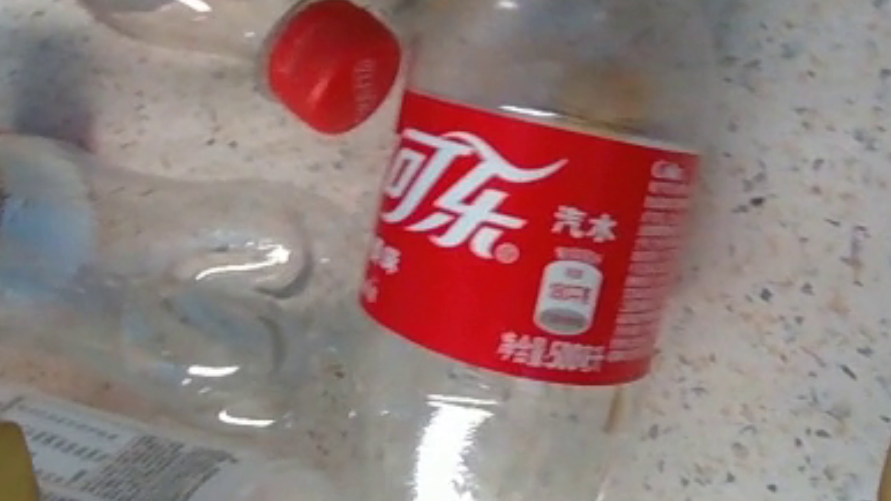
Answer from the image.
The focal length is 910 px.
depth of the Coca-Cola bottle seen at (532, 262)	159 millimeters
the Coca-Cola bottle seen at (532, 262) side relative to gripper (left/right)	Right
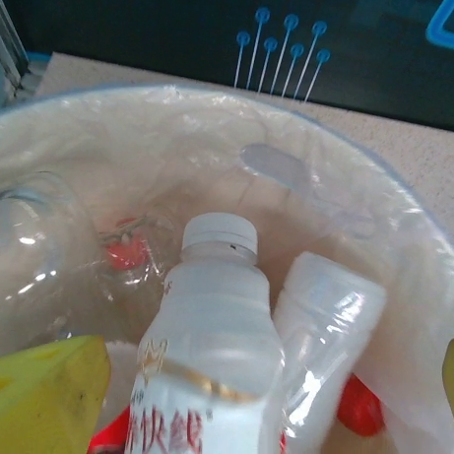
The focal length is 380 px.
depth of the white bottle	159 millimeters
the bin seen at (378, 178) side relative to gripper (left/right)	Right
